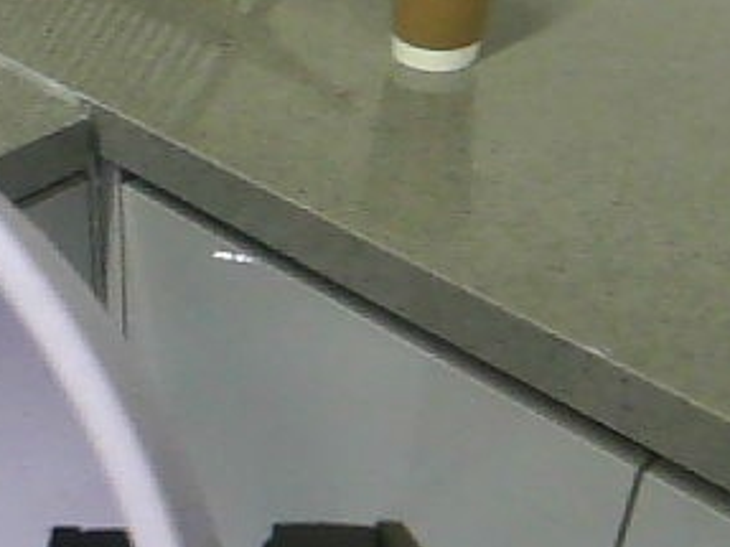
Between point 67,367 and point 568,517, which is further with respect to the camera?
point 568,517

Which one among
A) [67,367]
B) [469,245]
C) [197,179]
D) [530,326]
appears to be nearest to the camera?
[67,367]

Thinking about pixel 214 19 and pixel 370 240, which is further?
pixel 214 19

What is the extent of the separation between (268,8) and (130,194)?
201 mm

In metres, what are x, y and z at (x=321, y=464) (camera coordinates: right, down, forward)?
(-0.029, 0.129, 0.847)

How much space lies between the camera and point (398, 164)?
2.593 feet

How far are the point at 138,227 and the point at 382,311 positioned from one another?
210mm

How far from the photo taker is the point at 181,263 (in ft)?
2.803

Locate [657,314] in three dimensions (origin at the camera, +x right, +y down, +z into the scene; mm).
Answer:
(151, 21, 682)

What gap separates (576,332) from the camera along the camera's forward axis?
26.19 inches

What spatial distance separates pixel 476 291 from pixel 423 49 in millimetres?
262

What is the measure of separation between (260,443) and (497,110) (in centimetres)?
28.0

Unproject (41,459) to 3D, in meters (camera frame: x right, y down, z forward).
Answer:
(-0.036, 0.021, 0.137)

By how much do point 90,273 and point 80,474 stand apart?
0.758m

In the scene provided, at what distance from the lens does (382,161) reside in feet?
2.598

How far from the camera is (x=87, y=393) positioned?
0.298 ft

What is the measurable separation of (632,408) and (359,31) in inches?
15.82

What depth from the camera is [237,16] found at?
0.952 m

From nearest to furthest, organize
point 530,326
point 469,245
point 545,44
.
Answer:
point 530,326
point 469,245
point 545,44

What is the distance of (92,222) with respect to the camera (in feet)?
2.911

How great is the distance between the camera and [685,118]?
86.0 centimetres

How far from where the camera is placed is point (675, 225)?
75.2 centimetres

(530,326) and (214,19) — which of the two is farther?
(214,19)
